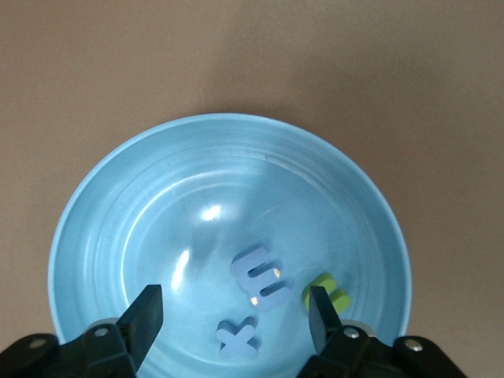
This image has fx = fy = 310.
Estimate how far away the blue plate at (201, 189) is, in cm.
16.5
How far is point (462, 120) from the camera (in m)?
0.175
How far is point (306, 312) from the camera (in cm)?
19.0
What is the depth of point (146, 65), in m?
0.176
